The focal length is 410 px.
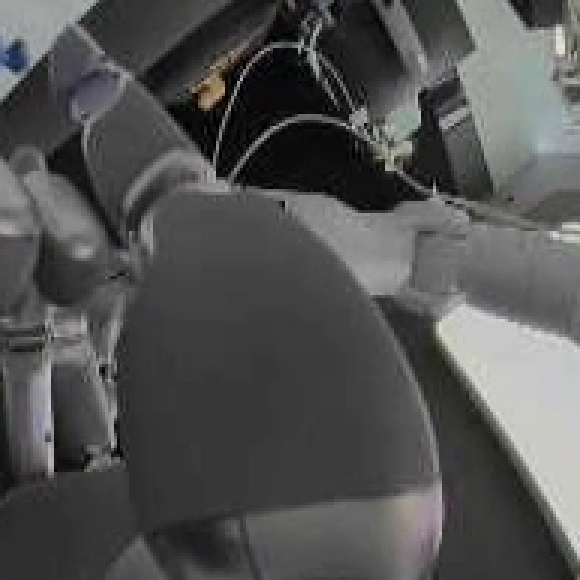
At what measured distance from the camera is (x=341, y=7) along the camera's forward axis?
127.8 centimetres

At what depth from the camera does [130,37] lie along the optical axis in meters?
0.421

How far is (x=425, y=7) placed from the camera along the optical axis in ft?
3.941

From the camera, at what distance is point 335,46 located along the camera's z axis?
1.251m

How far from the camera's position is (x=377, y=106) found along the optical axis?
51.83 inches
